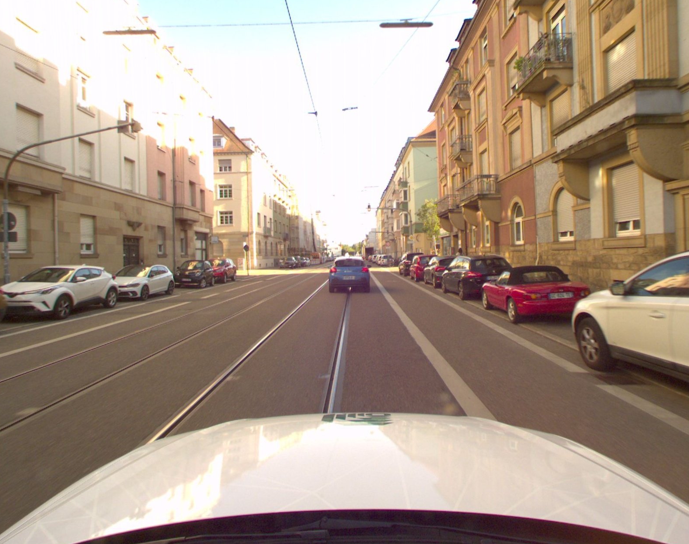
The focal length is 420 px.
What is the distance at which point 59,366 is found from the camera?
635cm

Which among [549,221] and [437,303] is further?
[549,221]

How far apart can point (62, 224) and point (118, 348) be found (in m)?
13.9

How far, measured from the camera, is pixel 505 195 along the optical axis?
20.5m

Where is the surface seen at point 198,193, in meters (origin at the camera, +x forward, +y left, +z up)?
(32.18, 11.16, 5.91)

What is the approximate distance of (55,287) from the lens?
40.7 ft

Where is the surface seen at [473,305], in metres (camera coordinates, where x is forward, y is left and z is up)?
(12.94, -3.95, -0.99)

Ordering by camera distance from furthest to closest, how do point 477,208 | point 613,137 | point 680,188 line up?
point 477,208 > point 613,137 > point 680,188

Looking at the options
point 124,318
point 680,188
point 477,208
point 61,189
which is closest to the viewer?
point 680,188

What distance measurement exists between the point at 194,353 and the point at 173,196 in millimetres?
24996

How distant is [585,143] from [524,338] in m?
6.52

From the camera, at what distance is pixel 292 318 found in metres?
10.3

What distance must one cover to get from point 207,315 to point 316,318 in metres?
3.27

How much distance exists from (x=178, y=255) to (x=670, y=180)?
1110 inches

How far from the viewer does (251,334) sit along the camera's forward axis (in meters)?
8.45

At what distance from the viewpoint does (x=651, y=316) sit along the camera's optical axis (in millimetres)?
4542

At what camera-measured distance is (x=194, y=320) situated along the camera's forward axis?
1058cm

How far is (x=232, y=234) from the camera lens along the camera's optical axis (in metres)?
52.4

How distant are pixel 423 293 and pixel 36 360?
12.7 m

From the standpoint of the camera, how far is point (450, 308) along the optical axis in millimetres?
11975

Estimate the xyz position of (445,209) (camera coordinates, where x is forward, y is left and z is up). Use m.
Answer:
(30.53, -7.37, 4.55)

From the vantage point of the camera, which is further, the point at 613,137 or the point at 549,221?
the point at 549,221

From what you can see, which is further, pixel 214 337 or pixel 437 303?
pixel 437 303
